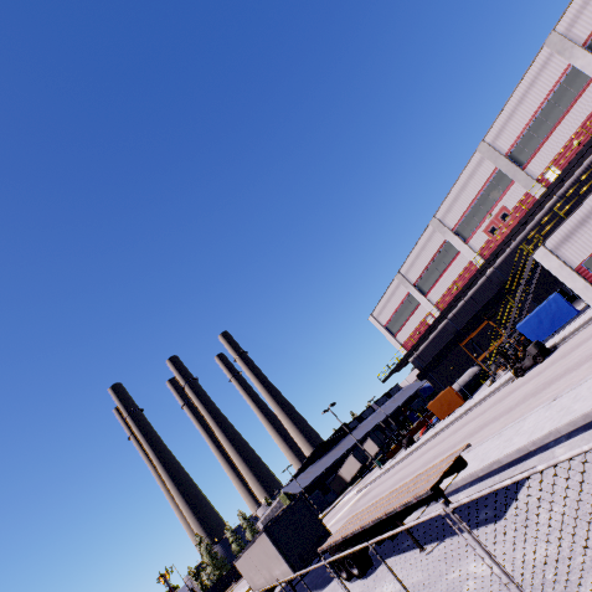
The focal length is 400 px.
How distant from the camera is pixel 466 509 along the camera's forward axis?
11.5m

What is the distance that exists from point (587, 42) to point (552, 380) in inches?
946

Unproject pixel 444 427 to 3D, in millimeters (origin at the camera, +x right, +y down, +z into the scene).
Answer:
(12938, 11388, 32184)

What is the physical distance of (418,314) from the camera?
44.7 meters

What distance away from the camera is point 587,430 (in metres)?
9.38

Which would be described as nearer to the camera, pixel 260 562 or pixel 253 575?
pixel 260 562

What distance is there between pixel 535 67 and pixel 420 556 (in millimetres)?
33094

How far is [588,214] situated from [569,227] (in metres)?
1.28

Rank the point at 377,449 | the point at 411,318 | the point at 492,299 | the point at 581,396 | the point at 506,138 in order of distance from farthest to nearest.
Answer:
the point at 377,449 > the point at 411,318 > the point at 492,299 > the point at 506,138 > the point at 581,396

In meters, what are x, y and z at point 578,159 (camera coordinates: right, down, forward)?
(19.03, -9.03, 25.80)

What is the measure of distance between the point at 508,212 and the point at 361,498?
30.5m

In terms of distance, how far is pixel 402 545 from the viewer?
13.6 meters

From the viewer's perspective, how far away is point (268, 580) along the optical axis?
921 inches

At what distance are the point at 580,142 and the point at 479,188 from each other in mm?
8120

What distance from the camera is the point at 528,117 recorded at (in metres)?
30.2

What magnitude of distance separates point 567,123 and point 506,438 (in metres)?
26.4

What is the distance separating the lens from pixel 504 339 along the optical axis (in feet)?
95.6

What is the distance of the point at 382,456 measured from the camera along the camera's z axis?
5030cm

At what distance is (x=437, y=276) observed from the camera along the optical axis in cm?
4123

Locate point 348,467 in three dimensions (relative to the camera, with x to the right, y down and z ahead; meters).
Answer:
(9.66, 30.96, 68.18)

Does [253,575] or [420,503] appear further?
[253,575]

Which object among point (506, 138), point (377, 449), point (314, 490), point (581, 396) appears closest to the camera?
point (581, 396)

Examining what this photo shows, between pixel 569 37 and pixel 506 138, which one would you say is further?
pixel 506 138
